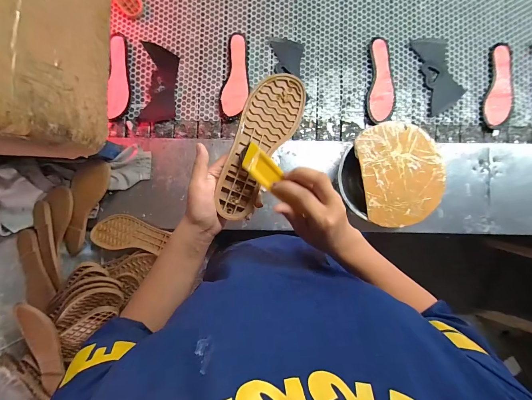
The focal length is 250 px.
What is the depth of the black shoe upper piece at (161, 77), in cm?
69.5
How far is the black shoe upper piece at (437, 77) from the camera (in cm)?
70.7
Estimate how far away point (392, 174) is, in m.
0.587
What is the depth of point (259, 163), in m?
0.326
